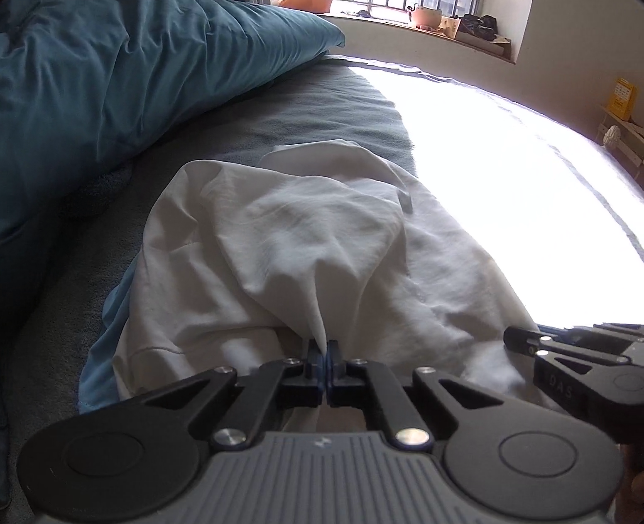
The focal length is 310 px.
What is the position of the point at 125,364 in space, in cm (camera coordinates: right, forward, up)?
(-11.6, 14.7, -5.8)

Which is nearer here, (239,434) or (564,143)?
(239,434)

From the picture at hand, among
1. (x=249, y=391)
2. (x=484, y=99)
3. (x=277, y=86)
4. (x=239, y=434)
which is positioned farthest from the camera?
(x=484, y=99)

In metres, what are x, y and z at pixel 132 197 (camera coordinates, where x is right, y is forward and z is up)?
(-0.214, 0.297, 0.075)

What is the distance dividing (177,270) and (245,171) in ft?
0.287

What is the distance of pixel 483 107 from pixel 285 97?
549 mm

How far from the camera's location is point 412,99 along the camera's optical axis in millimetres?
614

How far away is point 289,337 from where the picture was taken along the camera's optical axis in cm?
16.2

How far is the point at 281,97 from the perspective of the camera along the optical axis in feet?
1.715

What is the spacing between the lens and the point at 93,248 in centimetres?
24.1

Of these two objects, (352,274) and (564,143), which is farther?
(564,143)

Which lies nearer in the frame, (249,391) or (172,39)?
(249,391)

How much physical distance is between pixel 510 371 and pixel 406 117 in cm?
49.6

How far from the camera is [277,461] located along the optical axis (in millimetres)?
50

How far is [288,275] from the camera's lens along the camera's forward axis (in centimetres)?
15.4

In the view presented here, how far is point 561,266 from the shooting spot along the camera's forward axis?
0.303 meters

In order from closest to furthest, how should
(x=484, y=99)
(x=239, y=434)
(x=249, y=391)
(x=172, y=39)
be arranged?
(x=239, y=434), (x=249, y=391), (x=172, y=39), (x=484, y=99)

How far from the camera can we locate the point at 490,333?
0.575ft

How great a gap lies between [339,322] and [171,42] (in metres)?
0.361

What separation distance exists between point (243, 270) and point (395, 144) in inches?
13.96

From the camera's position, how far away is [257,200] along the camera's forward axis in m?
0.206

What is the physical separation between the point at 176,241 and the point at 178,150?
0.237m

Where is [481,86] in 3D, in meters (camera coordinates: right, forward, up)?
(0.858, 1.308, 0.960)
